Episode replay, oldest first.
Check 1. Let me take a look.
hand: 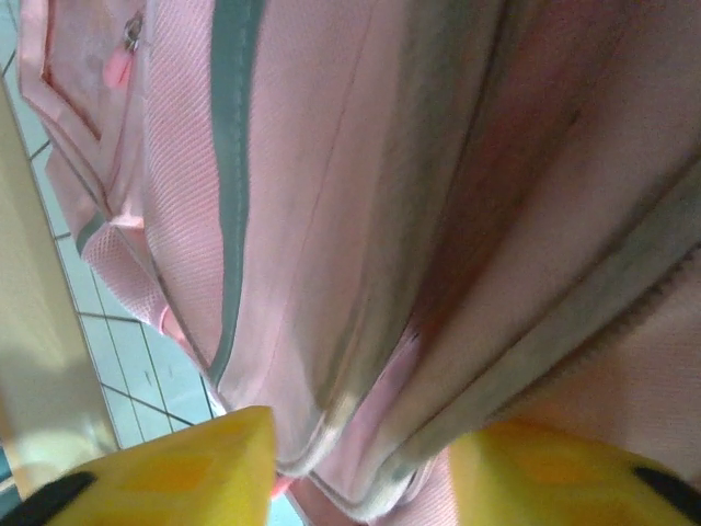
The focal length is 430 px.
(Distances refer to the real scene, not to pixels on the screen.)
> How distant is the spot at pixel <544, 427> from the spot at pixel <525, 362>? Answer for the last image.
1.2 centimeters
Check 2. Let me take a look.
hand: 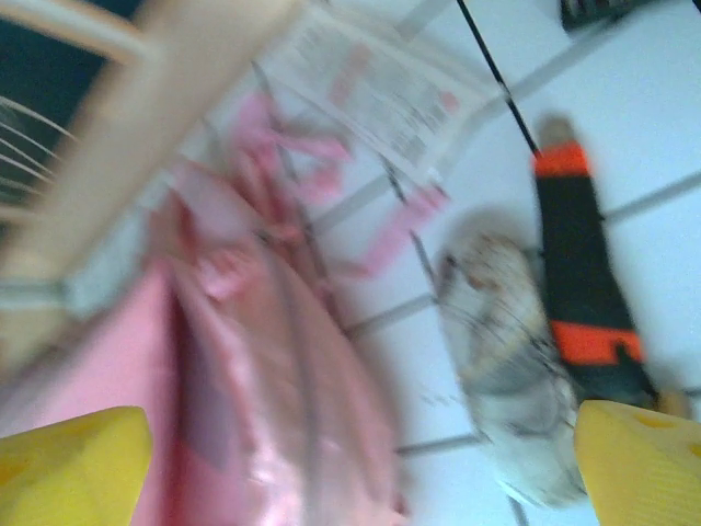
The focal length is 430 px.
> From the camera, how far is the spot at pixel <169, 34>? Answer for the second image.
39.6 centimeters
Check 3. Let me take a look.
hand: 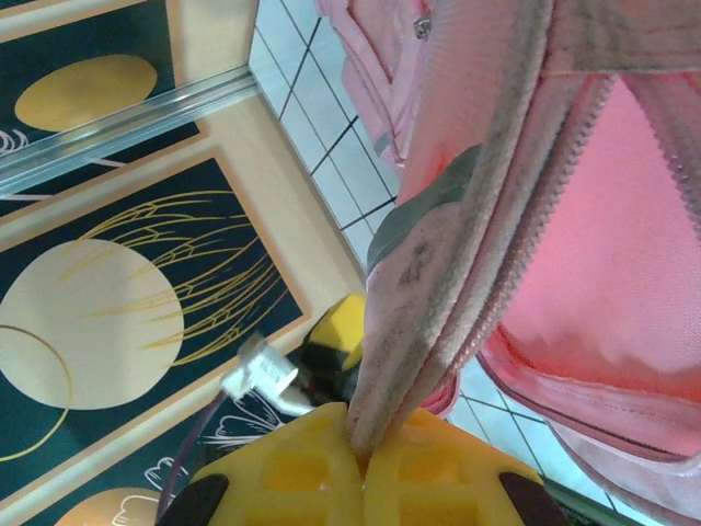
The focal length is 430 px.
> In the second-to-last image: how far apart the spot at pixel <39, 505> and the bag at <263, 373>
22.7 centimeters
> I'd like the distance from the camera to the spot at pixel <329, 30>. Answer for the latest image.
44.2 centimeters
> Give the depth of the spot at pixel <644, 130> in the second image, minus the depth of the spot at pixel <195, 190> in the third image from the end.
9.2 centimeters
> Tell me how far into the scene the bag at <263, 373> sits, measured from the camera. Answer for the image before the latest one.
28.8 centimeters
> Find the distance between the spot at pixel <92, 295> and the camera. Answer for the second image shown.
73.4 centimeters
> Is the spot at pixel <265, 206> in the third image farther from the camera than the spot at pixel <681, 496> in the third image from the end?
yes
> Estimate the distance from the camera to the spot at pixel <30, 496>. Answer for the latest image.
60.6 centimeters
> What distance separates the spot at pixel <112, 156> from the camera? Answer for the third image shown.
67.0 centimeters
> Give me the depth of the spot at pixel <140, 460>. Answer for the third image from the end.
6.8 centimeters
